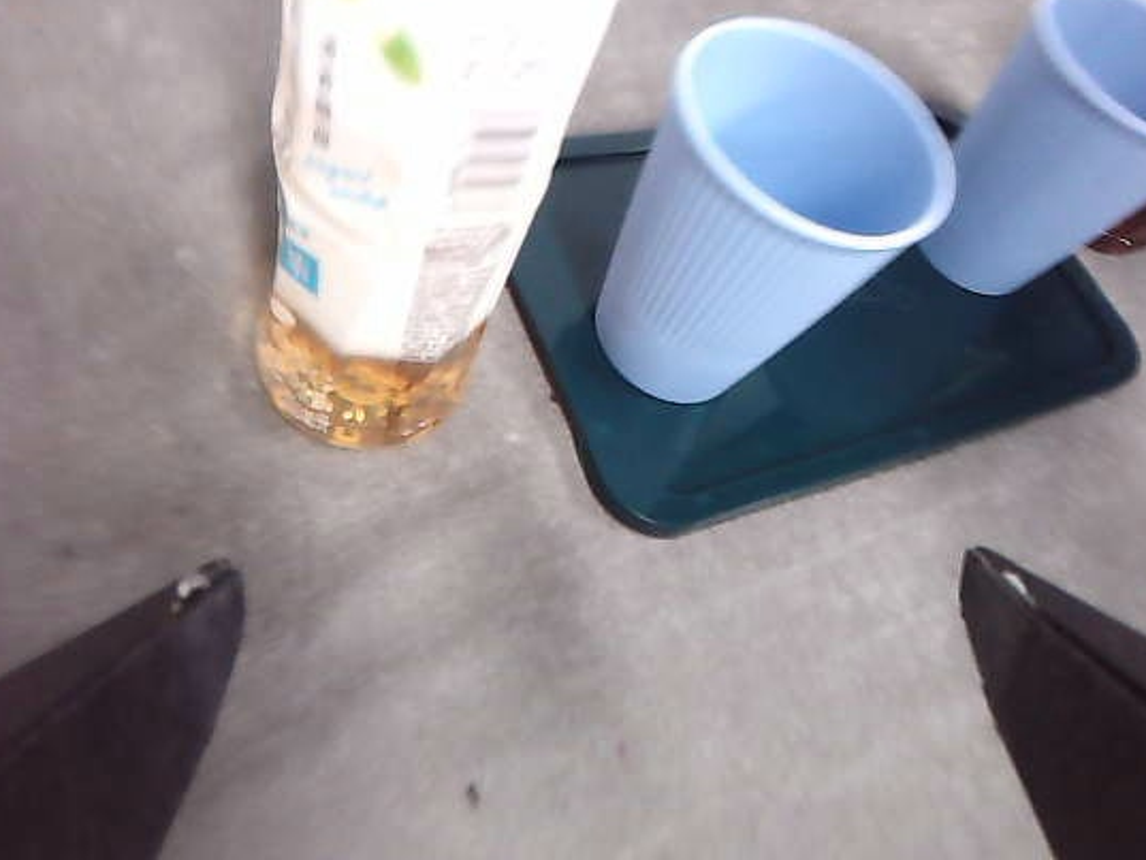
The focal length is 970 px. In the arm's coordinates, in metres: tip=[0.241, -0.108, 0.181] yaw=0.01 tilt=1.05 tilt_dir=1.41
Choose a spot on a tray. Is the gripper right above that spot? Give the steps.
Tray: pixel (922, 363)
Going straight down, the gripper lands at: (428, 856)
Gap right in the picture ~ 0.180 m
Gap up in the picture ~ 0.188 m
Picture right, in the arm's axes = (cos(yaw), sin(yaw)) = (cos(0.01), sin(0.01)) = (1.000, 0.010)
Picture up, in the arm's axes = (-sin(yaw), cos(yaw)) = (-0.010, 1.000)
Move = gap right * picture right + gap up * picture up = 0.180 * (1.000, 0.010) + 0.188 * (-0.010, 1.000) = (0.178, 0.190) m
Target = tip + move = (0.241, -0.108) + (0.178, 0.190) = (0.419, 0.082) m
Length of the move = sqrt(0.178**2 + 0.190**2) = 0.260 m
Lined up (within 0.02 m)? 0.260 >= 0.02, so no
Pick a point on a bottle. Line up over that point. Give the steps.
Bottle: pixel (378, 124)
Going straight down, the gripper lands at: (428, 856)
Gap right in the picture ~ -0.042 m
Gap up in the picture ~ 0.101 m
Picture right, in the arm's axes = (cos(yaw), sin(yaw)) = (cos(0.01), sin(0.01)) = (1.000, 0.010)
Picture up, in the arm's axes = (-sin(yaw), cos(yaw)) = (-0.010, 1.000)
Move = gap right * picture right + gap up * picture up = -0.042 * (1.000, 0.010) + 0.101 * (-0.010, 1.000) = (-0.043, 0.101) m
Target = tip + move = (0.241, -0.108) + (-0.043, 0.101) = (0.198, -0.007) m
Length of the move = sqrt((-0.043)**2 + 0.101**2) = 0.110 m
Lined up before the move (within 0.02 m)? 0.110 >= 0.02, so no
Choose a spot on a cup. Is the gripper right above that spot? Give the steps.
Cup: pixel (799, 165)
Going straight down, the gripper lands at: (428, 856)
Gap right in the picture ~ 0.087 m
Gap up in the picture ~ 0.190 m
Picture right, in the arm's axes = (cos(yaw), sin(yaw)) = (cos(0.01), sin(0.01)) = (1.000, 0.010)
Picture up, in the arm's axes = (-sin(yaw), cos(yaw)) = (-0.010, 1.000)
Move = gap right * picture right + gap up * picture up = 0.087 * (1.000, 0.010) + 0.190 * (-0.010, 1.000) = (0.085, 0.191) m
Target = tip + move = (0.241, -0.108) + (0.085, 0.191) = (0.326, 0.083) m
Length of the move = sqrt(0.085**2 + 0.191**2) = 0.209 m
Lined up (within 0.02 m)? 0.209 >= 0.02, so no
